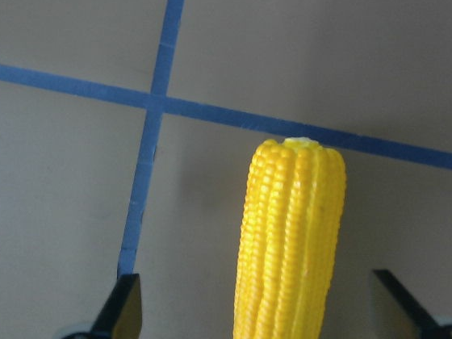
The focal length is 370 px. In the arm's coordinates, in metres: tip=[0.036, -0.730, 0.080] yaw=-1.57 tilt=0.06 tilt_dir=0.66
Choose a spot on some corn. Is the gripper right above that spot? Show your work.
Corn: pixel (296, 179)
Going straight down, the gripper lands at: (248, 254)
Error right in the picture ≈ 0.024 m
Error up in the picture ≈ 0.040 m
Picture right, in the arm's axes = (cos(yaw), sin(yaw)) = (cos(-1.57), sin(-1.57)) = (0.001, -1.000)
Picture up, in the arm's axes = (-sin(yaw), cos(yaw)) = (1.000, 0.001)
Move = error right × picture right + error up × picture up = 0.024 × (0.001, -1.000) + 0.040 × (1.000, 0.001) = (0.040, -0.024) m
New position = tip + move = (0.036, -0.730) + (0.040, -0.024) = (0.076, -0.754) m
Length of the move = √(0.040² + (-0.024)²) = 0.047 m
Lined up (within 0.02 m)? 0.047 ≥ 0.02, so no
